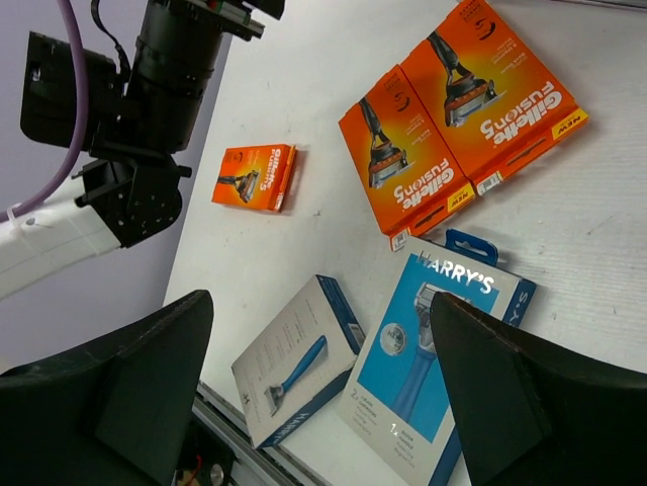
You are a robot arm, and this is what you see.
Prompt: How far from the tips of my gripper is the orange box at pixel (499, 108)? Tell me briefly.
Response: My estimate: 28.9 centimetres.

